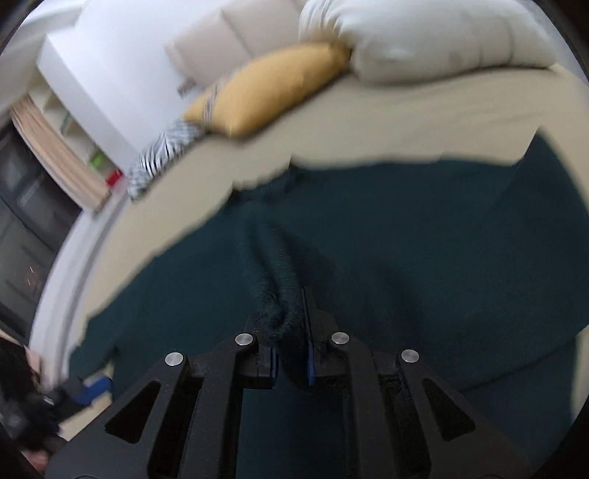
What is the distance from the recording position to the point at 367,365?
0.212ft

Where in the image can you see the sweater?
(423, 258)

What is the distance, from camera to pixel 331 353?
0.252ft

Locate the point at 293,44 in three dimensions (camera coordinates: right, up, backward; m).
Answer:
(0.043, 1.303, -1.125)

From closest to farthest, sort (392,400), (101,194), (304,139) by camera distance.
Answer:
(392,400) < (304,139) < (101,194)

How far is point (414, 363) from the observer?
63 millimetres

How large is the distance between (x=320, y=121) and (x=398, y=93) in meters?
0.194

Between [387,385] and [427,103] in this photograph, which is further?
[427,103]

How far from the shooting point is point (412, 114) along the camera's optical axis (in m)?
0.331

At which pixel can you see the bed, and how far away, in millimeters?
(392, 126), 332 millimeters

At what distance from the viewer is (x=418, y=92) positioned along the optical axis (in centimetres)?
36.2

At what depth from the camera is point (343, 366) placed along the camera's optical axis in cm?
7.1

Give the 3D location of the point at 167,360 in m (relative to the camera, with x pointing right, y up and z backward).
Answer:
(-0.043, -0.044, -0.065)

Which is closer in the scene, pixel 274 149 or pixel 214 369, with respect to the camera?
pixel 214 369

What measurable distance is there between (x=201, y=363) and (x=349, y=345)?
0.181ft

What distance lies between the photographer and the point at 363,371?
62mm

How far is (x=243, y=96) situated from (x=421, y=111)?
0.460 m

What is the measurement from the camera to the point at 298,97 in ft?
1.765

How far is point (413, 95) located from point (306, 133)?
257mm
